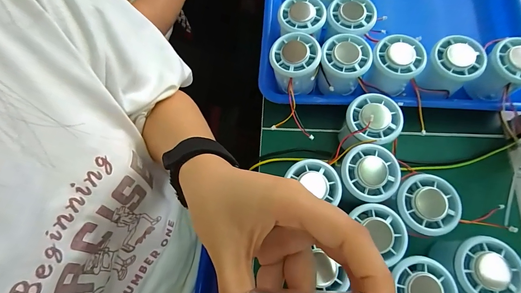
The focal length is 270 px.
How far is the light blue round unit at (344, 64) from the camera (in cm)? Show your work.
Endpoints: (344, 33), (344, 95)
Real span: about 7.2 cm
Apparent span = 95 - 33 = 62 px
Distance = focal length * real span / apparent span = 270 * 7.2 / 62 = 31.4 cm
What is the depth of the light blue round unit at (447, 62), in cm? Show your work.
Endpoints: (420, 93), (484, 49)
Real span: about 8.7 cm
Apparent span = sqrt((484 - 420)^2 + (93 - 49)^2) = 78 px
Distance = focal length * real span / apparent span = 270 * 8.7 / 78 = 30.1 cm
